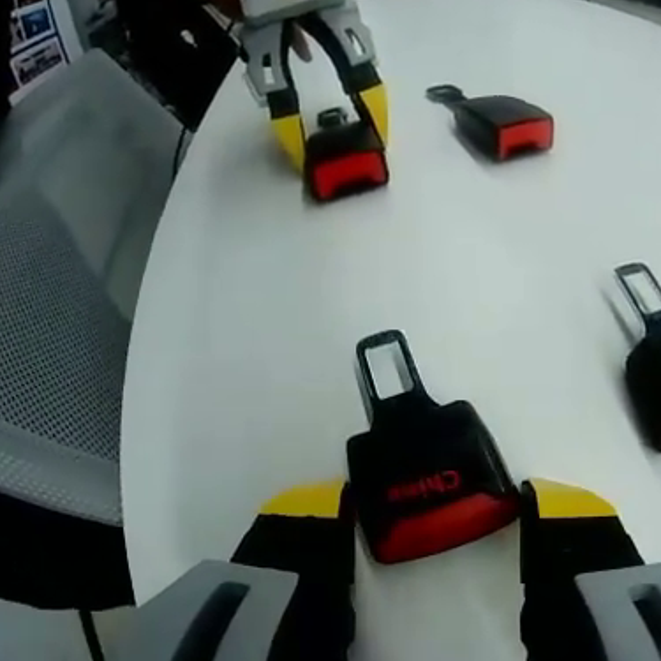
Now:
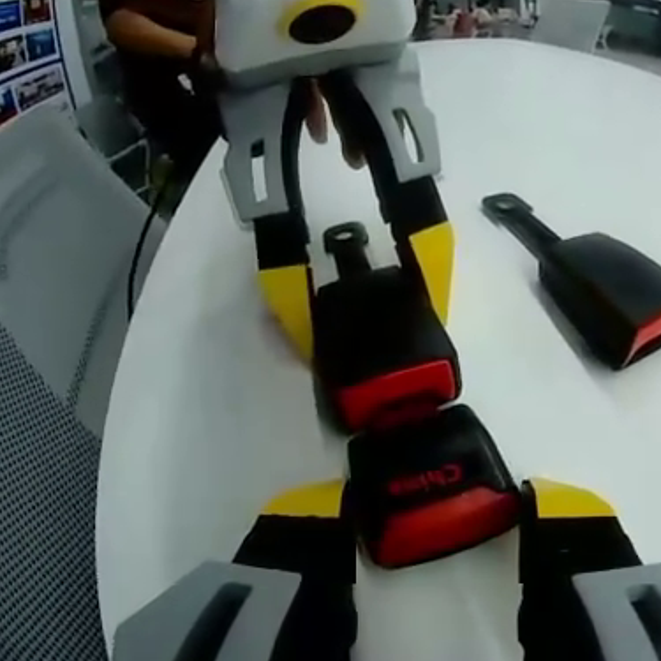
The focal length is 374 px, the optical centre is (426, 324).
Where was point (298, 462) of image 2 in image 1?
[290, 216]
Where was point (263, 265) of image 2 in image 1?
[274, 117]
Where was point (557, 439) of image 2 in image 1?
[451, 192]
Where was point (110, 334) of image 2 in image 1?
[151, 204]
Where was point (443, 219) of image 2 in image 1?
[379, 82]
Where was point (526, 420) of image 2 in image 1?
[431, 184]
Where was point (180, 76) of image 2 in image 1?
[183, 32]
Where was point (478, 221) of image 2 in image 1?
[423, 102]
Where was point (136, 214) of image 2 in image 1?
[171, 129]
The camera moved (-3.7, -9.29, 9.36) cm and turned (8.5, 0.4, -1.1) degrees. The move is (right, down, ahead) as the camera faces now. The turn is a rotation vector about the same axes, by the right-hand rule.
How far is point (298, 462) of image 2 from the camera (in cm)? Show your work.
Same point in image 1: (290, 216)
Lens distortion: too large to triangulate
Estimated depth ≈ 13.6 cm
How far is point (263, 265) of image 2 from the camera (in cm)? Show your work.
Same point in image 1: (274, 117)
Lens distortion: too large to triangulate
Estimated depth ≈ 14.6 cm
